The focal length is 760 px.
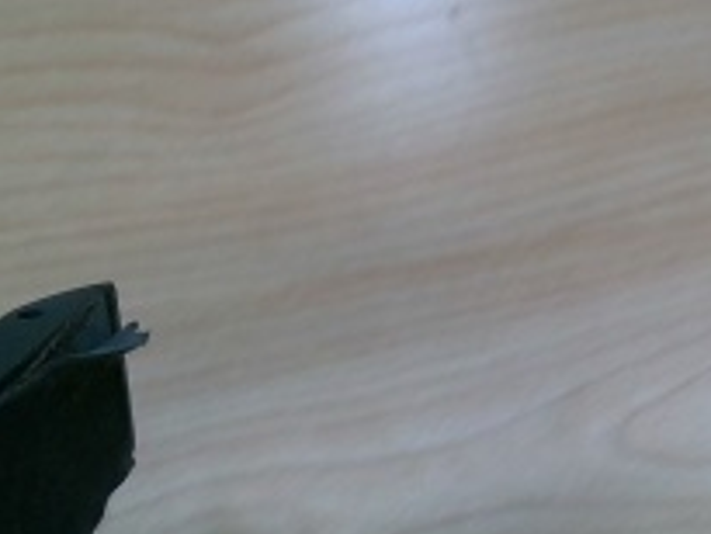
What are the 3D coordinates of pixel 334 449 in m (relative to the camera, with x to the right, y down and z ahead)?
(-0.003, 0.030, 0.125)

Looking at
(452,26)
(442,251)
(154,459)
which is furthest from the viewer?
(452,26)

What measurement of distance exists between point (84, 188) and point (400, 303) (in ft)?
0.233

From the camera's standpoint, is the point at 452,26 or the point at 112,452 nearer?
the point at 112,452

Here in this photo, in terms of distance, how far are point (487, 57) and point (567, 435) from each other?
9.8 centimetres

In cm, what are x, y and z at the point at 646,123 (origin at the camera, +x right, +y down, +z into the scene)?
(6.6, -3.3, 16.9)

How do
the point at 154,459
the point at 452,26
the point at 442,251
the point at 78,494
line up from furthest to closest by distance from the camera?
the point at 452,26
the point at 442,251
the point at 154,459
the point at 78,494

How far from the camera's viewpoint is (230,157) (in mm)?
165

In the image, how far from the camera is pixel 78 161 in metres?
0.165

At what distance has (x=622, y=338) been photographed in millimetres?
136

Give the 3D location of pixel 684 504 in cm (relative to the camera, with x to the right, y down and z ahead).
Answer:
(5.4, 3.9, 11.8)

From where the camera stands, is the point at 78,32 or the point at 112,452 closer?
the point at 112,452

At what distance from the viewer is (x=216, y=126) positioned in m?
0.171

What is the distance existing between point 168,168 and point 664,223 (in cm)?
10.4

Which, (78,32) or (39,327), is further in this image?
(78,32)

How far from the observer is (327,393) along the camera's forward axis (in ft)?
0.429

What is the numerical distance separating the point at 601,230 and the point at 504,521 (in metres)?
0.065

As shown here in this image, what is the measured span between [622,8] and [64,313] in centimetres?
16.5

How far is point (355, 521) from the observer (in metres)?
0.117

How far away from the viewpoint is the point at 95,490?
0.271ft

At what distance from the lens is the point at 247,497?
120mm

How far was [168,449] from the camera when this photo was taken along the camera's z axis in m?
0.126
